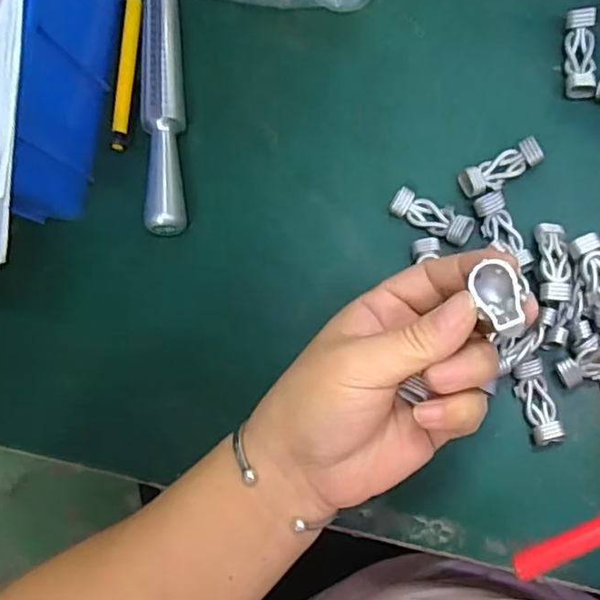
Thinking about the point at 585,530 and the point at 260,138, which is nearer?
the point at 585,530

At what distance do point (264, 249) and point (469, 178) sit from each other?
11.9 cm

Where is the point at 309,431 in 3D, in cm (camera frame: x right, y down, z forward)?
(0.4, 5.3, 22.9)

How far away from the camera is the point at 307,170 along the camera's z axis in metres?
0.343

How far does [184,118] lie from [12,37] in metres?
0.094

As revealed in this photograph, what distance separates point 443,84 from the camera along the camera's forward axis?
1.075 feet

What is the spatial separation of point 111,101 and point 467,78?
207 mm

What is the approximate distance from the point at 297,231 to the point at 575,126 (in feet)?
0.527

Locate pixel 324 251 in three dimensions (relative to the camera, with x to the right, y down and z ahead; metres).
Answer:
(0.015, -0.026, 0.331)

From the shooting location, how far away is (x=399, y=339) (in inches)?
8.97

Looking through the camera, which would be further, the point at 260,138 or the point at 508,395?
the point at 260,138

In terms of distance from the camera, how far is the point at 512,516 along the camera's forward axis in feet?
0.935

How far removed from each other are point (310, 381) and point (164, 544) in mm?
95

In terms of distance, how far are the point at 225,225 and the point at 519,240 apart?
165mm

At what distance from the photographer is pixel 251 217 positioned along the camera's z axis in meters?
0.344

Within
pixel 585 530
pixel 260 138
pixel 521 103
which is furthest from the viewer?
pixel 260 138

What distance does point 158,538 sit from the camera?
24.8 centimetres

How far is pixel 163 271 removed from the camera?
351 mm

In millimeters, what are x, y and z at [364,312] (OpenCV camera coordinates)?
(29, 6, 256)

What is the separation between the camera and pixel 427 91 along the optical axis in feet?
1.081

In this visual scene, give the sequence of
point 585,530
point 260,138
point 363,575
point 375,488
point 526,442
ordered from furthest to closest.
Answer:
point 363,575 > point 260,138 > point 526,442 > point 375,488 > point 585,530

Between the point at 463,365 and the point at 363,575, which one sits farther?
the point at 363,575

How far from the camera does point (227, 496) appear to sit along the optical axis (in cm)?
24.3
